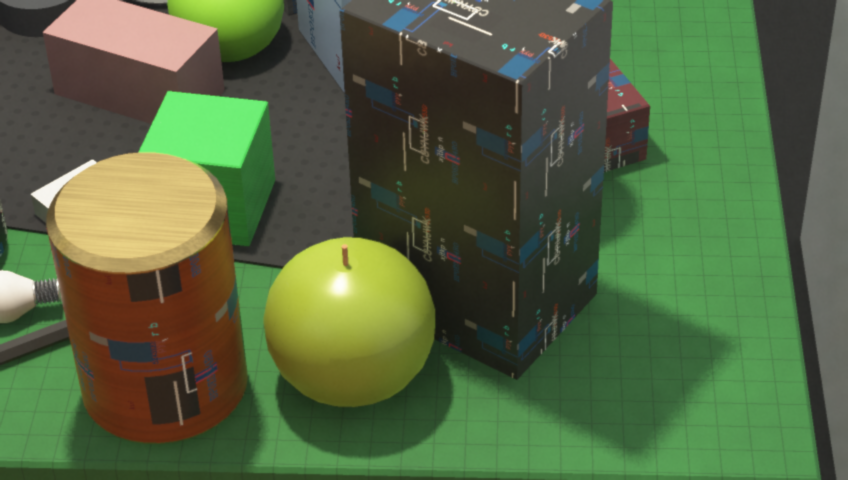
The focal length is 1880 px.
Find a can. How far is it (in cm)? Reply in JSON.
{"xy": [150, 296], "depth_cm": 75.5}
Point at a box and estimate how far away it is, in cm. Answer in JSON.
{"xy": [483, 159], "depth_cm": 76.9}
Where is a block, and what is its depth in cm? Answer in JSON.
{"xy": [130, 57], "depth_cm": 95.8}
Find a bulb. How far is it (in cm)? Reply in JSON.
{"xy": [24, 295], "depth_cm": 86.6}
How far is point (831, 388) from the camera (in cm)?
189.5
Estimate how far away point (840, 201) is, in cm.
185.9
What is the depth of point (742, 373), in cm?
84.3
